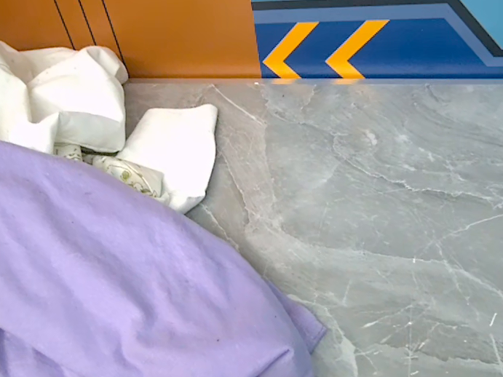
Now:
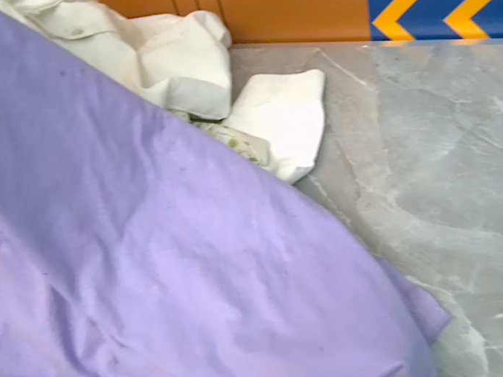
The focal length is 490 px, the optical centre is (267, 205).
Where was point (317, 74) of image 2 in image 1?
[210, 109]
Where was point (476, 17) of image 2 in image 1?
[352, 60]
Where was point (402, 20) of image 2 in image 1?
[288, 60]
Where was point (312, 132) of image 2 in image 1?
[204, 164]
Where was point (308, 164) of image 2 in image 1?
[199, 194]
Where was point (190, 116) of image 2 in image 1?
[82, 149]
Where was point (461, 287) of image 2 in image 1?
[336, 302]
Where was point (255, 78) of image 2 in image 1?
[151, 112]
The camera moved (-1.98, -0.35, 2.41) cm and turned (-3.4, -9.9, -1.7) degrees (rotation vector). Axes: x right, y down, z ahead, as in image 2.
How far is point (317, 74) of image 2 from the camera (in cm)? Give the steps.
In image 1: (210, 109)
Lens distortion: small, but non-square pixels can throw off triangulation
Depth by eye ≈ 53.8 cm
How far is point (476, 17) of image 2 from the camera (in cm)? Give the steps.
In image 1: (352, 60)
Lens distortion: small, but non-square pixels can throw off triangulation
Depth by eye ≈ 55.0 cm
